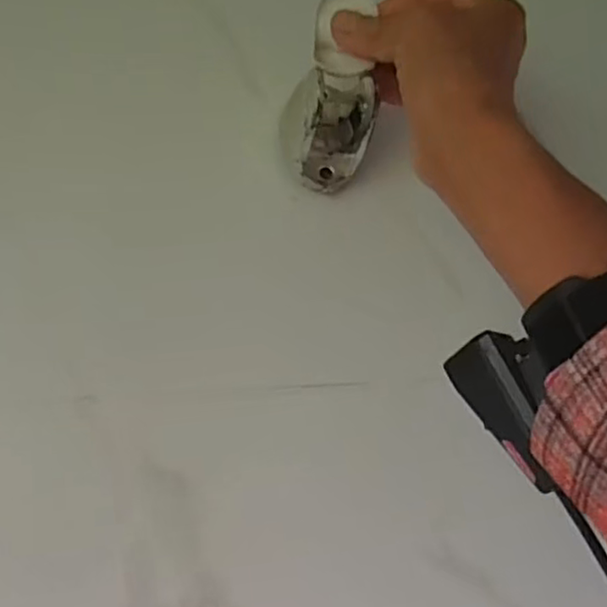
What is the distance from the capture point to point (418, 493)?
1.226 ft

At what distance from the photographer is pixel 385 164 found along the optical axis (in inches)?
15.92

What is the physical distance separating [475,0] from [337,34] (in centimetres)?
7.1

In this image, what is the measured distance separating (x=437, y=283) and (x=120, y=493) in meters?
0.213

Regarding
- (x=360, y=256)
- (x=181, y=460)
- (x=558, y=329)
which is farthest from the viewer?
(x=360, y=256)

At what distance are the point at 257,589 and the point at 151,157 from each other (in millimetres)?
252

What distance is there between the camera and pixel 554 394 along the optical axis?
22.6 cm

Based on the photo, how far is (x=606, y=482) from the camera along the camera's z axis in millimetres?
211

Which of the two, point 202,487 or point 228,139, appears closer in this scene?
point 202,487

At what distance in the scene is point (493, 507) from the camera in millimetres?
370

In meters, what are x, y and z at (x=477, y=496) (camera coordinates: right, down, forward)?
(0.098, 0.108, 0.372)

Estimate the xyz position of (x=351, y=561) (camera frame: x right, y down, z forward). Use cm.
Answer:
(2.6, 14.0, 35.9)

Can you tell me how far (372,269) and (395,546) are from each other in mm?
158

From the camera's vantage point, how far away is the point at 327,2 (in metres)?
0.368

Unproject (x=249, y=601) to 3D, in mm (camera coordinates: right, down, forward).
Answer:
(-28, 151, 337)

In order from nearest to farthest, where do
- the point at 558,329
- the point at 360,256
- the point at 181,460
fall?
1. the point at 558,329
2. the point at 181,460
3. the point at 360,256

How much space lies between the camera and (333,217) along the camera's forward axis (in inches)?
15.79

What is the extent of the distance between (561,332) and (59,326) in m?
0.257

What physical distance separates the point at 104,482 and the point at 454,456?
0.191m

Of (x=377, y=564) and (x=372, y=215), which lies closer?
(x=377, y=564)

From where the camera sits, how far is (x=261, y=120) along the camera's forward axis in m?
0.408

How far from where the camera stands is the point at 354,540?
36.3 centimetres
